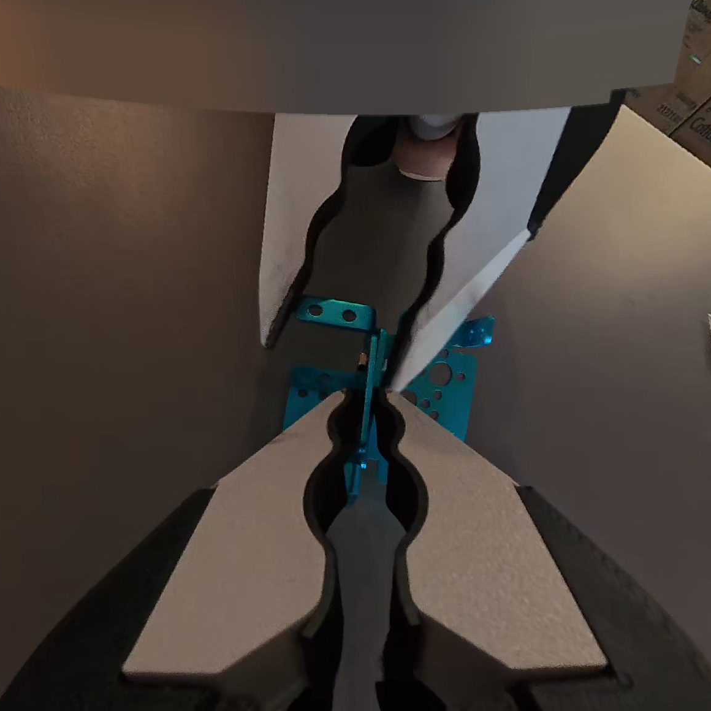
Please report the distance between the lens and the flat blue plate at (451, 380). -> 16.7 centimeters
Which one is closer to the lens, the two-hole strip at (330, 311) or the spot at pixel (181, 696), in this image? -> the spot at pixel (181, 696)
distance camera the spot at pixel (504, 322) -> 24.1 centimeters
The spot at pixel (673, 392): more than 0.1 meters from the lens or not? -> yes
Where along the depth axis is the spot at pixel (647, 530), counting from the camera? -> 21.7 centimeters
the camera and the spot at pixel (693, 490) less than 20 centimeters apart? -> no
